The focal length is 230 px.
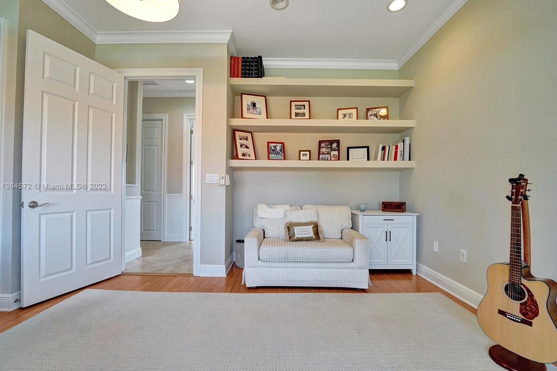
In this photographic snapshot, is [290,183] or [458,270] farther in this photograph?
[290,183]

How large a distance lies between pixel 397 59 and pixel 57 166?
4.05 m

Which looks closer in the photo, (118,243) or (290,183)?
(118,243)

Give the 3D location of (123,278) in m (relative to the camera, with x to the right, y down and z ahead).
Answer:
(-1.72, 1.04, 2.60)

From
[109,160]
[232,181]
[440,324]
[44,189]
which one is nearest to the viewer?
[440,324]

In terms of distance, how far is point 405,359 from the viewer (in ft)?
4.40

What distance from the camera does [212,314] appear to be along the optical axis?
6.06ft

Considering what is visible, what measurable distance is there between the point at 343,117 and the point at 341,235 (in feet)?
5.25

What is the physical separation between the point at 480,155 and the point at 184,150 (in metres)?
4.23

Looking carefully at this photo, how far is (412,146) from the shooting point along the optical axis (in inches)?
116

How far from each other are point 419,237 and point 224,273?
2.35 meters

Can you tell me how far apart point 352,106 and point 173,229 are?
147 inches

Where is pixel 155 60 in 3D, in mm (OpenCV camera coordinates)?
(-1418, -1436, 2711)

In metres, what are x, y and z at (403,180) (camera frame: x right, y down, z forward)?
(1.71, -0.07, 3.18)

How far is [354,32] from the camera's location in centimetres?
260

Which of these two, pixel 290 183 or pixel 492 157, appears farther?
pixel 290 183

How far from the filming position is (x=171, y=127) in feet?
14.4

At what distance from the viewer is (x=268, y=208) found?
2.89 meters

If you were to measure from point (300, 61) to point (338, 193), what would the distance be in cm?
189

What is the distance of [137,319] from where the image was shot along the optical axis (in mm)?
1769

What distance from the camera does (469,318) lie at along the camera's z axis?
5.84 ft

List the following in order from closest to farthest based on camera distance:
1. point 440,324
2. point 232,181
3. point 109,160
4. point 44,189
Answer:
point 440,324, point 44,189, point 109,160, point 232,181

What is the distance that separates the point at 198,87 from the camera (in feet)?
8.74
